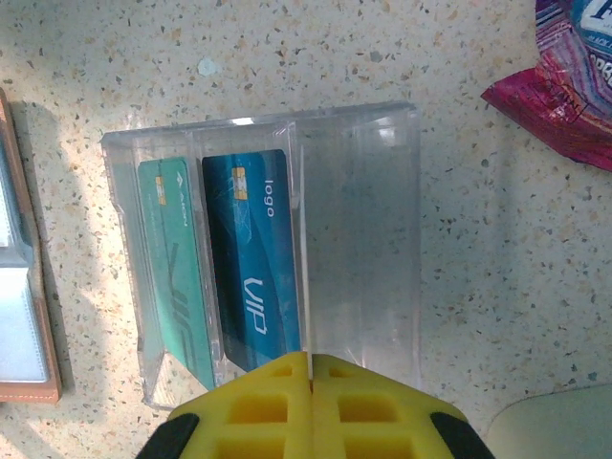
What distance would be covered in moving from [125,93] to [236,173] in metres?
0.080

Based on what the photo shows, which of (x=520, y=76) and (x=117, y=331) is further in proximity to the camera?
(x=117, y=331)

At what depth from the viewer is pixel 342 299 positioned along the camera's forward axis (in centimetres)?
17.2

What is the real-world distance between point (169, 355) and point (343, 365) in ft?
0.449

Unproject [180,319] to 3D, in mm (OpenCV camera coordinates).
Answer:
(-51, 35, 150)

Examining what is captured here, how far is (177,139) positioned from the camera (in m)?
0.162

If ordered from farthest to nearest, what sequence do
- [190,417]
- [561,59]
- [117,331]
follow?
[117,331]
[561,59]
[190,417]

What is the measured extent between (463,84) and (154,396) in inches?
8.25

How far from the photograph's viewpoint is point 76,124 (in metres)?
0.171

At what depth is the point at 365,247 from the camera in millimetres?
167

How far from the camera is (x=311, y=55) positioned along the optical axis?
15.4cm

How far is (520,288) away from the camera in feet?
0.537

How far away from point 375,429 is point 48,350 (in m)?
0.196

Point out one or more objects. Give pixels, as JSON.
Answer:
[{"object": "clear slotted stand", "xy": [363, 239]}]

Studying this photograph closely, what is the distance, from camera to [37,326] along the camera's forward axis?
18.6 centimetres

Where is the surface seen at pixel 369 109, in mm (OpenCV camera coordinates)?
(26, -51, 154)

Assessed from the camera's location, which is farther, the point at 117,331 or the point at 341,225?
the point at 117,331

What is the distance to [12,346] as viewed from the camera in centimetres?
18.7
